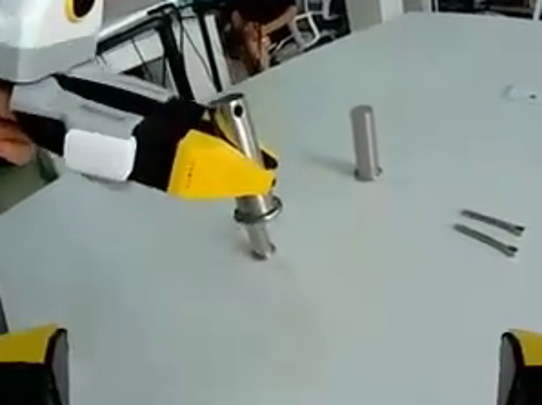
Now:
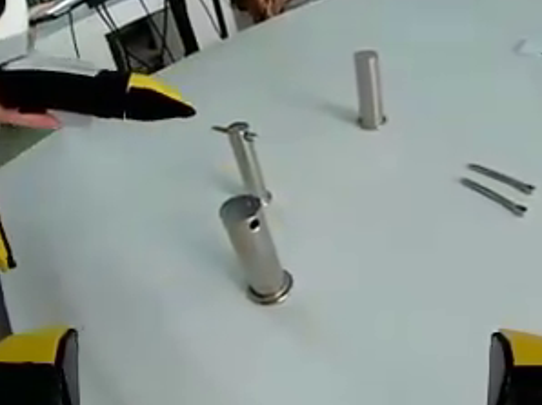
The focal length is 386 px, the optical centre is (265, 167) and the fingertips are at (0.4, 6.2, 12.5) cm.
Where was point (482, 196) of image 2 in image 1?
[474, 240]
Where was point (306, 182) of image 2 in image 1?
[307, 236]
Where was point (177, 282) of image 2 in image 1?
[183, 329]
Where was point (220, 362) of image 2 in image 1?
[227, 401]
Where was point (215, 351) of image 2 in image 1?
[221, 391]
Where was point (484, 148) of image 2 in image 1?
[476, 193]
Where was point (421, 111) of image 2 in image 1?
[415, 161]
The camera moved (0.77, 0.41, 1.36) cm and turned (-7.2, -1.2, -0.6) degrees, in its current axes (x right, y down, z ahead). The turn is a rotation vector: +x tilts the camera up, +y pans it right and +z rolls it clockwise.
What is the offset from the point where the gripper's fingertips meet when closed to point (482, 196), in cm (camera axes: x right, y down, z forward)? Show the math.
Match in image 1: (474, 240)
Lens distortion: too large to triangulate
Depth by eye ~ 22.5 cm
Right of the camera ~ 14.2 cm
Down from the camera ~ 1.9 cm
Offset = (right, down, depth) - fingertips = (14.2, 1.9, 22.5) - (0.4, 6.2, 12.5) = (13.8, -4.3, 10.0) cm
Between the fingers? no
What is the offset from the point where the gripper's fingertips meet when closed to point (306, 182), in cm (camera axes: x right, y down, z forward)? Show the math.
Match in image 1: (307, 236)
Lens distortion: small
With the camera's turn undone = (307, 236) rotated by (7.2, 1.2, 0.6) degrees = (314, 187)
Parallax in x = 314 - 306 = 8 px, too small to triangulate
Depth by eye ~ 28.0 cm
Right of the camera = (x - centre x) * depth / focal length = (306 - 265) * 28.0 / 386 = 3.0 cm
Down from the camera = (y - centre y) * depth / focal length = (182 - 167) * 28.0 / 386 = 1.1 cm
Offset = (right, down, depth) - fingertips = (3.0, 1.1, 28.0) - (0.4, 6.2, 12.5) = (2.6, -5.1, 15.5) cm
Between the fingers? no
